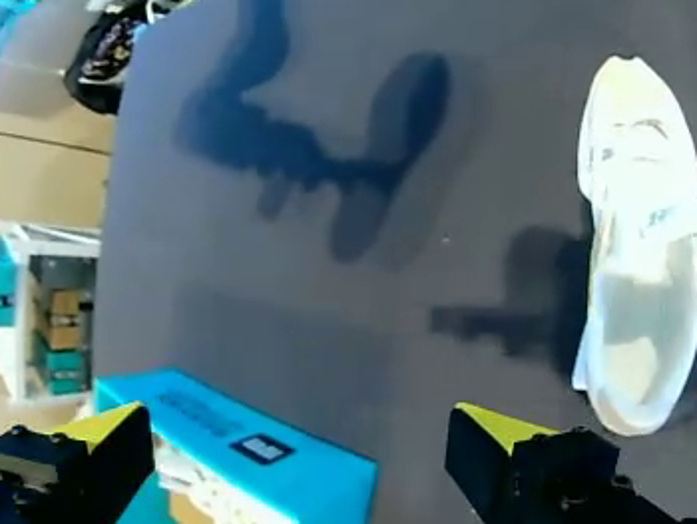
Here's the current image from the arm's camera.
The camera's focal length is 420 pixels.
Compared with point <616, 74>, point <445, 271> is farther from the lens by 5 inches.
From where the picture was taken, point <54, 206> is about 70 inches away.
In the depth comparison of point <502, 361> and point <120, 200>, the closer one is point <502, 361>.
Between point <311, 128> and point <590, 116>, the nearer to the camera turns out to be point <590, 116>.
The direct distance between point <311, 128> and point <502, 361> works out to 13 inches.
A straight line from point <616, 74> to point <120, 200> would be 31 inches long.
